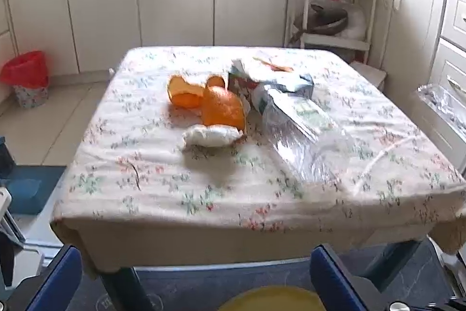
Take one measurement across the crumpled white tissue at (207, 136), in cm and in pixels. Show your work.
True span ≈ 6.5 cm
Opposite edges: (183, 136), (242, 136)
Apparent span = 242 − 183 = 59 px
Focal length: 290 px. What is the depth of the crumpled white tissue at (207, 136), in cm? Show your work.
Distance from the camera = focal length × true span ÷ apparent span = 290 × 6.5 ÷ 59 = 31.9 cm
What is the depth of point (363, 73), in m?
1.01
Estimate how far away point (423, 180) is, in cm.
27.4
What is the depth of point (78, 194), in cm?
27.0
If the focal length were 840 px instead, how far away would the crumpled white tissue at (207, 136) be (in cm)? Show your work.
Distance from the camera = focal length × true span ÷ apparent span = 840 × 6.5 ÷ 59 = 92.5 cm
